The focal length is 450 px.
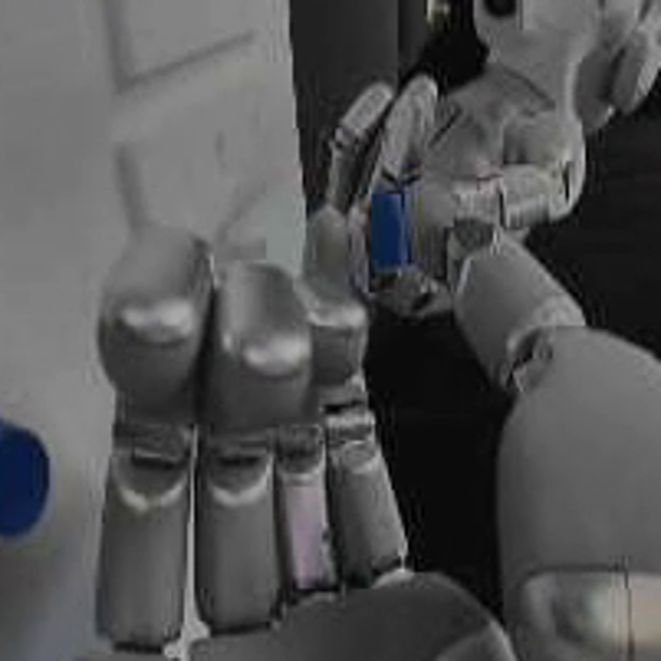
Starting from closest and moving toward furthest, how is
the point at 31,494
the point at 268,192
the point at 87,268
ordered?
the point at 31,494
the point at 87,268
the point at 268,192

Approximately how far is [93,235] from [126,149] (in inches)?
1.12

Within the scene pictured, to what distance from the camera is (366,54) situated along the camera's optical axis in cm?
47.5

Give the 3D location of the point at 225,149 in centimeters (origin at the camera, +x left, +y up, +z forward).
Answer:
(5.4, 7.2, 21.4)

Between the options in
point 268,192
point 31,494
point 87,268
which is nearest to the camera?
point 31,494

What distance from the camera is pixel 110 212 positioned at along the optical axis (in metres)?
0.146

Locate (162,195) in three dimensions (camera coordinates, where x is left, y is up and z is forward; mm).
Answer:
(68, 42, 170)

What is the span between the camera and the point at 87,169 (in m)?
0.133

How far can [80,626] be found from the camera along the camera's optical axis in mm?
126

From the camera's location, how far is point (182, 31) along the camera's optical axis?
16.5cm

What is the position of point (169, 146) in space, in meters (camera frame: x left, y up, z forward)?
(0.067, 0.059, 0.171)

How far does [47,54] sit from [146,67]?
0.044 meters

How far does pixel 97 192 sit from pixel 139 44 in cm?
4.6

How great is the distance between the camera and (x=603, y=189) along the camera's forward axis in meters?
1.714

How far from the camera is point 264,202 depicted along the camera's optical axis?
266 mm

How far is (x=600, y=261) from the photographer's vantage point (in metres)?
1.340

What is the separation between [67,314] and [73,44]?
6.7cm

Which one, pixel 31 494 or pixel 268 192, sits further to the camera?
pixel 268 192

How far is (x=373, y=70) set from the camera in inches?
19.85

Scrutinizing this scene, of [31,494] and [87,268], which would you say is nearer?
[31,494]

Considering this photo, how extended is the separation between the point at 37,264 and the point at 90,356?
31mm

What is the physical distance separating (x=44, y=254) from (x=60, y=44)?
0.051 meters

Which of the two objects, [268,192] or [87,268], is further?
[268,192]
